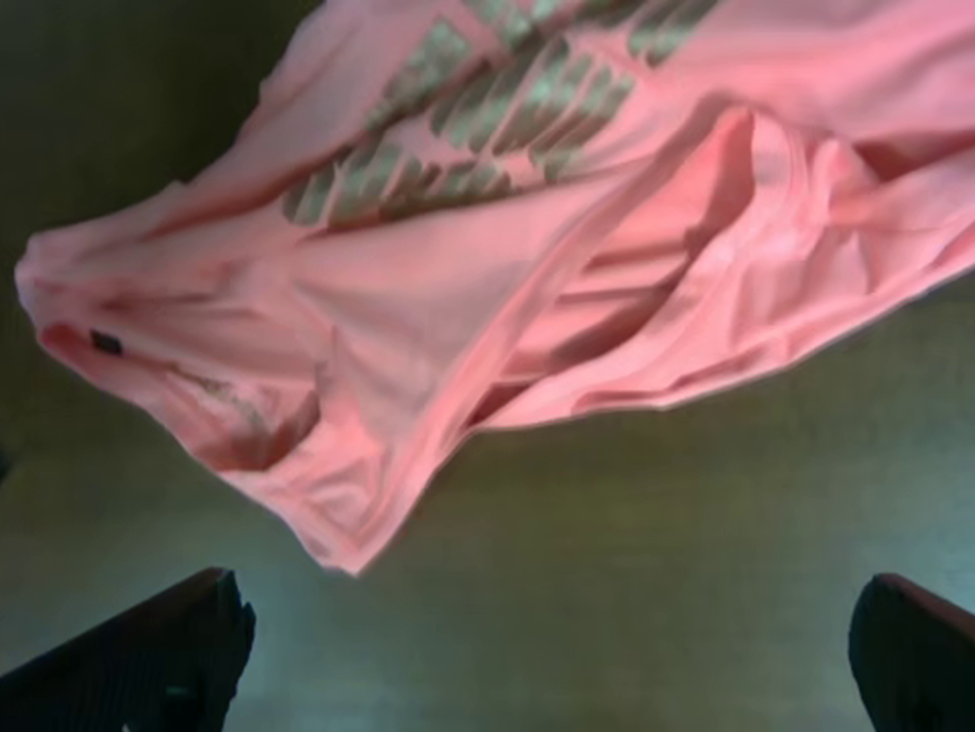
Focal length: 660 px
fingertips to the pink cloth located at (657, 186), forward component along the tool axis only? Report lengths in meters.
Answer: 0.239m.
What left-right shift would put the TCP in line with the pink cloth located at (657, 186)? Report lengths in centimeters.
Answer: Roughly 4.8cm right for the pink cloth located at (657, 186).
